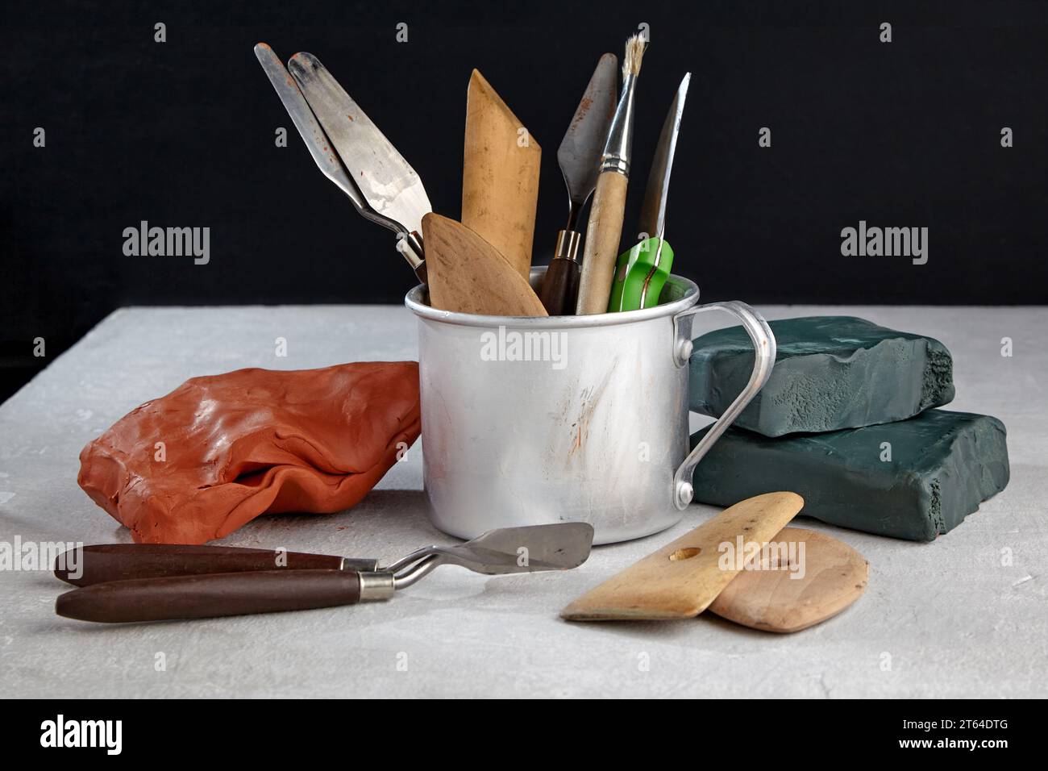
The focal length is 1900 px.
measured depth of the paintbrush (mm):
633
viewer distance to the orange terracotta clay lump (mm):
640
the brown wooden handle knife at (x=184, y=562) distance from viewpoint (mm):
593
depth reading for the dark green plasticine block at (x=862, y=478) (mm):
634
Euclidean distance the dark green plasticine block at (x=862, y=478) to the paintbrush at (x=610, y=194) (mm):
127
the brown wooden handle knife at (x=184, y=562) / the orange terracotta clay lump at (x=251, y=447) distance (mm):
61
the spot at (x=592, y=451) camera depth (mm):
615
